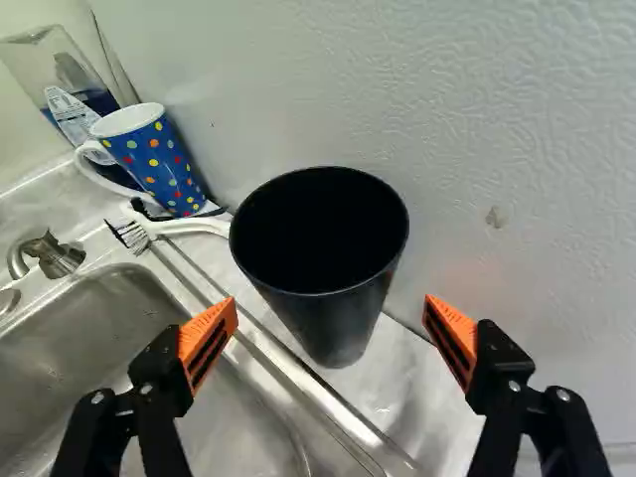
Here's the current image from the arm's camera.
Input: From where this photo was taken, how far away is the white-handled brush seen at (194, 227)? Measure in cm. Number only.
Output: 33.7
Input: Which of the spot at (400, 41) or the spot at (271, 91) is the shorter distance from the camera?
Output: spot at (400, 41)
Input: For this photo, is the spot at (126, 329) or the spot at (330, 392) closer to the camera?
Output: spot at (330, 392)
